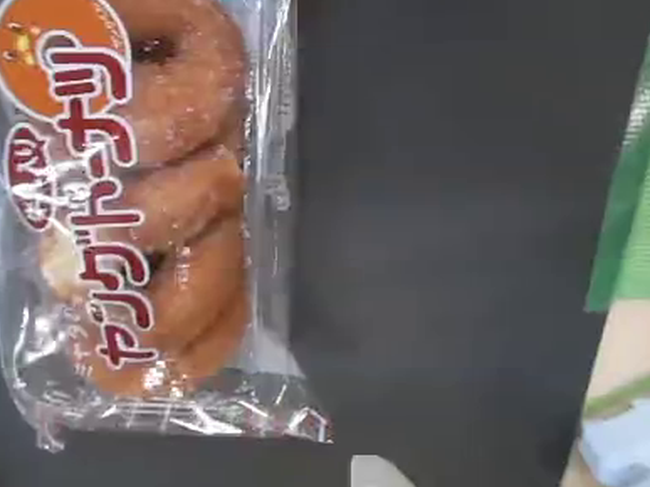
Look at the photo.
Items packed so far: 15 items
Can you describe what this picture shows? A clear plastic package of doughnuts with Japanese writing lies on a dark surface, with a green item and other partly visible things at the right edge.
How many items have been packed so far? 15 items
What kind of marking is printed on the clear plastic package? It has dark red Japanese lettering outlined in white.
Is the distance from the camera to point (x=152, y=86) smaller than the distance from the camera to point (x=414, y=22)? yep
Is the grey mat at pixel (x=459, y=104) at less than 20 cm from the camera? yep
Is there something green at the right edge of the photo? Yes, there is.
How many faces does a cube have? Six faces
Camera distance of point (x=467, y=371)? ~18.6 cm
